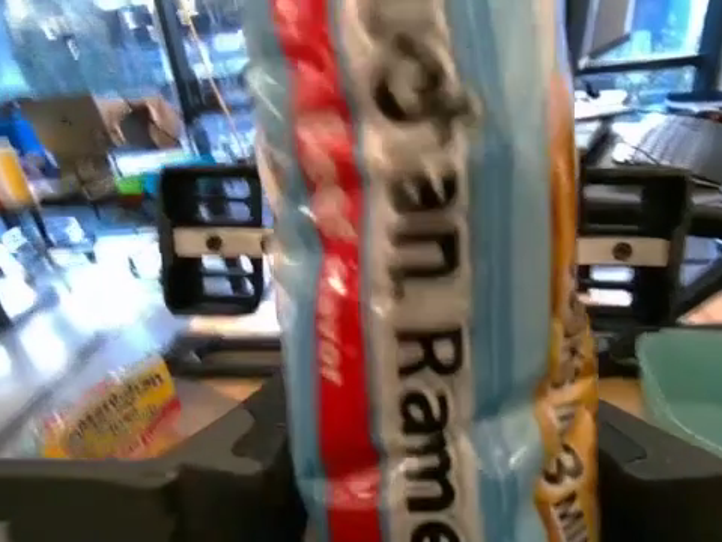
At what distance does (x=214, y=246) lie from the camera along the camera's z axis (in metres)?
0.190

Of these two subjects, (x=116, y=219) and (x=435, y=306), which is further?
(x=116, y=219)

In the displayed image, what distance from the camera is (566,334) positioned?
0.060 meters

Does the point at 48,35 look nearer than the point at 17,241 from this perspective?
Yes

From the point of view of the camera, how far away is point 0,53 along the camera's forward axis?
2.894m

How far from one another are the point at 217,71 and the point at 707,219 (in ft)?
9.359

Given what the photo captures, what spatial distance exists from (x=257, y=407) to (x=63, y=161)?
2283 millimetres

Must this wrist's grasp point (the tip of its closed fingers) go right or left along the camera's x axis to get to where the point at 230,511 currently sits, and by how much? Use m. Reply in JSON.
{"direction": "left", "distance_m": 0.023}

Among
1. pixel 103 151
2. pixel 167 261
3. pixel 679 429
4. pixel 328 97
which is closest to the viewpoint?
pixel 328 97

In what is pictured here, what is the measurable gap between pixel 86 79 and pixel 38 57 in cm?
28.5

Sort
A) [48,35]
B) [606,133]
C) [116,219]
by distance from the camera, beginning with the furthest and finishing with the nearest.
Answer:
1. [116,219]
2. [48,35]
3. [606,133]

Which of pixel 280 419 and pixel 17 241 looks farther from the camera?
pixel 17 241

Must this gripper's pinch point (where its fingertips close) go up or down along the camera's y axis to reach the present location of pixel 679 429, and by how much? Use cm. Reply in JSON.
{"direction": "down", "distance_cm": 9.4}

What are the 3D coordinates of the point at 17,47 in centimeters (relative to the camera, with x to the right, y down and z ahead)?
(-204.4, -132.8, 288.2)

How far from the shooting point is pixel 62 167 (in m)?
1.974

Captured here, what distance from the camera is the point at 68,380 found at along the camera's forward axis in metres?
2.111

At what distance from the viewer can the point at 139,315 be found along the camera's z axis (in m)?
2.601

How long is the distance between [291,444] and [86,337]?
2.764 metres

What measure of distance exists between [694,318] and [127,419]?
1.938ft

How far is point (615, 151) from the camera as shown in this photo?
0.931m

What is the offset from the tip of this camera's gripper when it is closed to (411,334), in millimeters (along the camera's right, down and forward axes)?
(-5, -13, -52)

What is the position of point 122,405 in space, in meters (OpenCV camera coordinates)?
(-0.203, 0.115, 0.412)

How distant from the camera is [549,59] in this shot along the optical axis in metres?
0.056

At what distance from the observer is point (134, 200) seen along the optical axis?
1793 millimetres

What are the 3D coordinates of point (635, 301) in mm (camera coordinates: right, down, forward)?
(106, 12, 186)

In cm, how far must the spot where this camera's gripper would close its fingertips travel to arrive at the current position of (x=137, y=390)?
38.5

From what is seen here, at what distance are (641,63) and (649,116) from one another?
2244 mm
